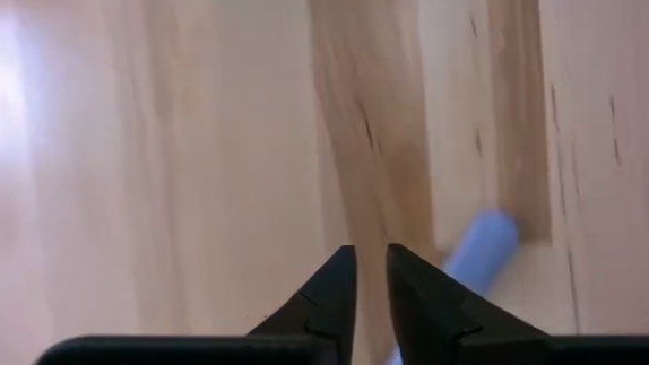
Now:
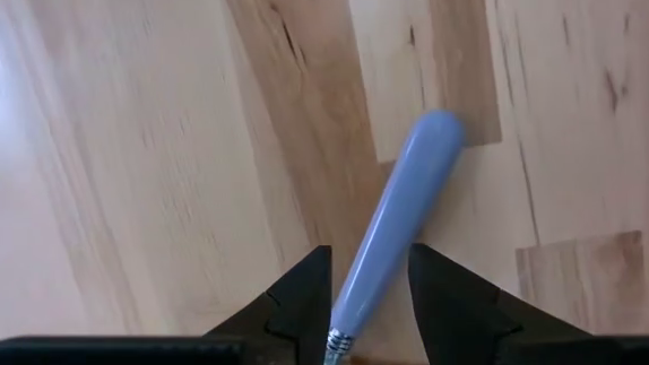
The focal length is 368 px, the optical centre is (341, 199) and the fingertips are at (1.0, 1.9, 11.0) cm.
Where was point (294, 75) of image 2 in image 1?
[369, 161]
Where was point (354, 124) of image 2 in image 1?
[417, 213]
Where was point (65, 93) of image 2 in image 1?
[164, 149]
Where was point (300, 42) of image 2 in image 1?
[378, 135]
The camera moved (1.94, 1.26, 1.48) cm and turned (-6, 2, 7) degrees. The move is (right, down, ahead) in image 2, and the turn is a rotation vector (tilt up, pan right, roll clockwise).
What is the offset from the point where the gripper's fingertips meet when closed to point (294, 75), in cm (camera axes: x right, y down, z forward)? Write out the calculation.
Same point in image 1: (369, 161)
Lens distortion: small
With the camera's turn undone = (369, 161) rotated by (6, -2, -7) degrees = (349, 119)
Shift in x = 349 - 294 = 55 px
Pixels from centre = 349 - 341 = 8 px
Depth = (focal length * move right - pixels from centre * move ahead) / shift = (368 * 1.94 - 8 * 1.48) / 55 = (713.92 - 11.84) / 55 = 702.08 / 55 = 12.8 cm
Right of the camera = (x - centre x) * depth / focal length = (294 - 341) * 12.8 / 368 = -1.6 cm
Down from the camera = (y - centre y) * depth / focal length = (75 - 199) * 12.8 / 368 = -4.3 cm
From the fingertips = (right, down, depth) - fingertips = (-1.6, -4.3, 12.8) - (1.0, 1.9, 11.0) = (-2.6, -6.2, 1.8) cm
Between the fingers? no
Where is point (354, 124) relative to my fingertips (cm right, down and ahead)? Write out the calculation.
Same point in image 1: (417, 213)
Lens distortion: small
With the camera's turn undone = (417, 213) rotated by (6, -2, -7) degrees = (403, 166)
Shift in x = 403 - 354 = 49 px
Pixels from centre = 403 - 341 = 62 px
Depth = (focal length * move right - pixels from centre * move ahead) / shift = (368 * 1.94 - 62 * 1.48) / 49 = (713.92 - 91.76) / 49 = 622.16 / 49 = 12.7 cm
Right of the camera = (x - centre x) * depth / focal length = (354 - 341) * 12.7 / 368 = 0.4 cm
Down from the camera = (y - centre y) * depth / focal length = (124 - 199) * 12.7 / 368 = -2.6 cm
From the fingertips = (right, down, depth) - fingertips = (0.4, -2.6, 12.7) - (1.0, 1.9, 11.0) = (-0.6, -4.5, 1.7) cm
Between the fingers? no
